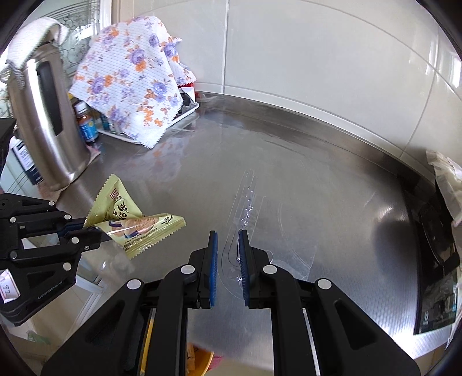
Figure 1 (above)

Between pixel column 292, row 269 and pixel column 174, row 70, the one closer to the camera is pixel column 292, row 269.
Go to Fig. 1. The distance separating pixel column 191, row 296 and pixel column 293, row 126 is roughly 488 millimeters.
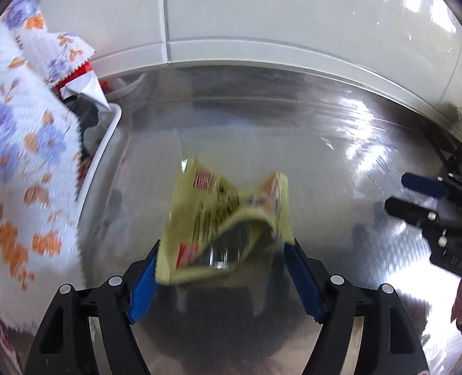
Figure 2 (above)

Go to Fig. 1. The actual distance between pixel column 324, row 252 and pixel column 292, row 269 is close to 61 millimeters.
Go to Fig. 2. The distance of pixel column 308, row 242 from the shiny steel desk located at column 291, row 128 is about 130 millimeters.
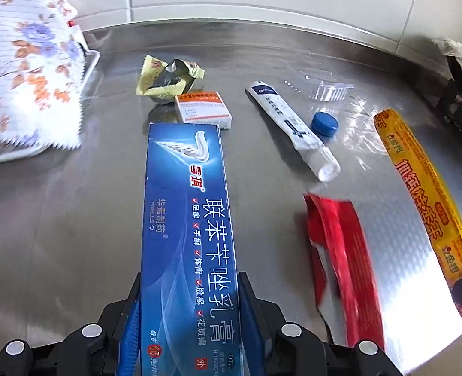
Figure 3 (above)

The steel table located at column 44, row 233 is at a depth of 171 millimeters.
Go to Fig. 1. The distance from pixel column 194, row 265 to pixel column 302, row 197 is 256 millimeters.
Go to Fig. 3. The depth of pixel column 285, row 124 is 267 millimeters.
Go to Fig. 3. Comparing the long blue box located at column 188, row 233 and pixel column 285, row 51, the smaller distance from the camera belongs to the long blue box located at column 188, row 233.
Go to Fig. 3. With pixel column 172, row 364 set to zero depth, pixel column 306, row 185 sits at 162 millimeters.
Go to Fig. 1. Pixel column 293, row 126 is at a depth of 452 millimeters.
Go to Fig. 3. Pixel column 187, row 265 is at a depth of 98 millimeters.
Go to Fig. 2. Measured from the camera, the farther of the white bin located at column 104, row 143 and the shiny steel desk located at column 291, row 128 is the shiny steel desk.
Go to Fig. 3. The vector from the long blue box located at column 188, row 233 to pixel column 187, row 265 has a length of 14 millimeters.
